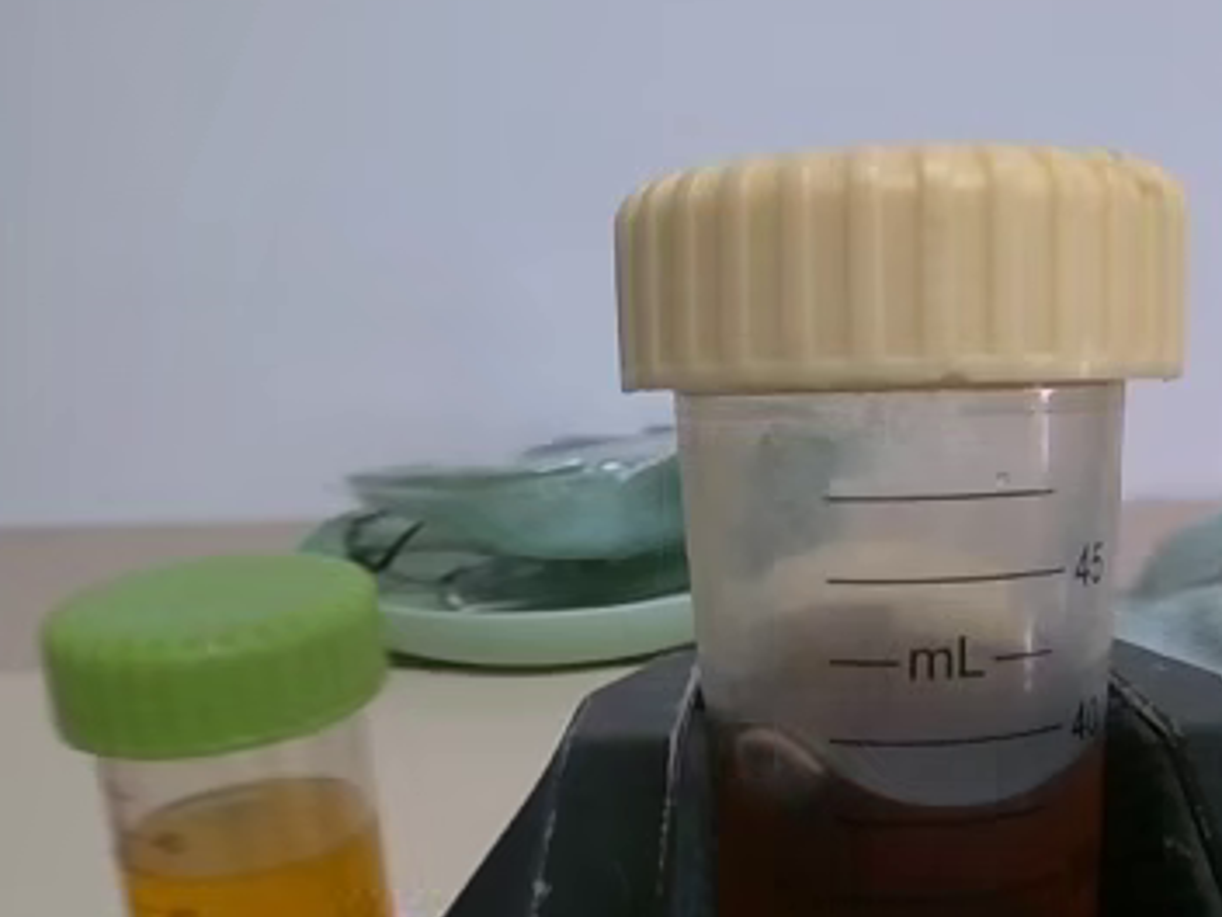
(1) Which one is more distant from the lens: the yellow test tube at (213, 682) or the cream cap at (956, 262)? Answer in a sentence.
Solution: Of the yellow test tube at (213, 682) and the cream cap at (956, 262), the one farther from the camera is the yellow test tube.
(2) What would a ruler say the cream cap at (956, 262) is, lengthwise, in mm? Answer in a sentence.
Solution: The length of the cream cap at (956, 262) is about 32 mm.
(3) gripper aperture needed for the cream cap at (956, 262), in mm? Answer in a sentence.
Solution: The real width of the cream cap at (956, 262) is roughly 12 mm.
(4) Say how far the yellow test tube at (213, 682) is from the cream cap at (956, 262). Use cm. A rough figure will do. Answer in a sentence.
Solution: The distance from the yellow test tube at (213, 682) to the cream cap at (956, 262) is 10 cm.
